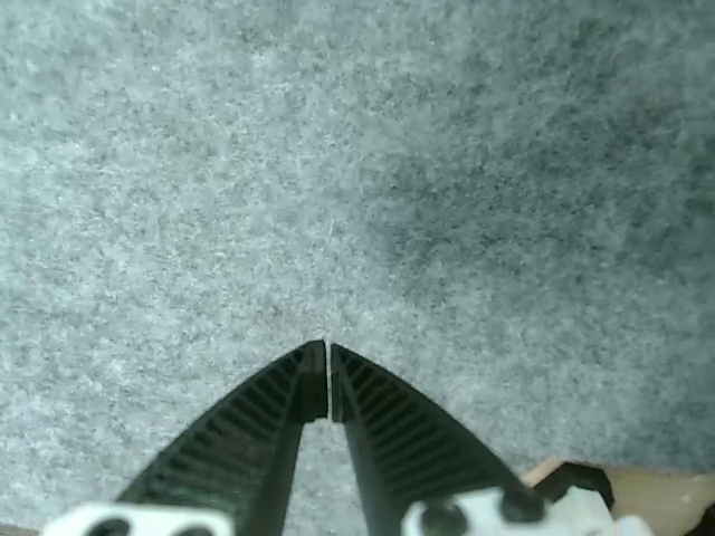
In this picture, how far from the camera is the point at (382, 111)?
around 5.6 inches

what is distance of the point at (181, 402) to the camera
around 7.0 inches

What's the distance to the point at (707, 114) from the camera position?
around 5.3 inches

